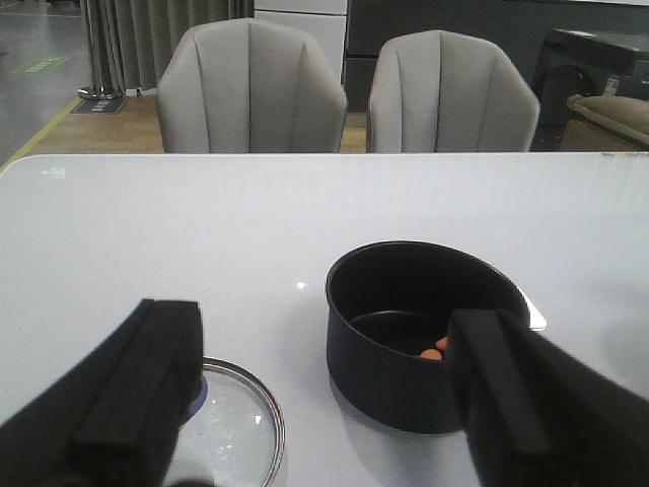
1. Report the depth value at the point at (233, 320). Report lengths in cm. Use a full sentence.
The depth of the point at (233, 320) is 51 cm.
2. The point at (54, 456) — depth, in cm? Use a full sentence.
The point at (54, 456) has a depth from the camera of 7 cm.
3. Need the closer of the point at (360, 403) and the point at (334, 237) to the camera. Use a full sentence.
Looking at the point at (360, 403) and the point at (334, 237), the camera sits closer to the point at (360, 403).
4. How far back from the lens is the point at (541, 405), in cm? Use a full sentence.
From the viewpoint of this photo, the point at (541, 405) is 8 cm away.
5. Is it the point at (165, 226) or the point at (189, 83) that's farther from the camera? Use a full sentence.
When the point at (165, 226) and the point at (189, 83) are compared by camera distance, the farther is the point at (189, 83).
